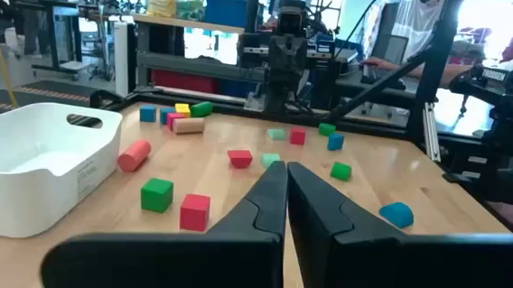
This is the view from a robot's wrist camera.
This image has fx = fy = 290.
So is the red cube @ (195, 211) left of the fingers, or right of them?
left
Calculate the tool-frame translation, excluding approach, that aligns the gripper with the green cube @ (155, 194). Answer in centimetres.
13.7 cm left / 14.4 cm down
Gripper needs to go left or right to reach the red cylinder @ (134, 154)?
left
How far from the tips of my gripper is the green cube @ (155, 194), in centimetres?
about 29.1 cm
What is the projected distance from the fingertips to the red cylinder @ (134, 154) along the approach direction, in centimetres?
about 30.3 cm
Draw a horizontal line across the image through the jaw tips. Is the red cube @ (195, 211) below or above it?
below
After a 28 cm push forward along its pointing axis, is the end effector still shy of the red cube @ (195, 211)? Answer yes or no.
no
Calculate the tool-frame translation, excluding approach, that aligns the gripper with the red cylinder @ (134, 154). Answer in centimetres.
19.9 cm left / 13.2 cm down
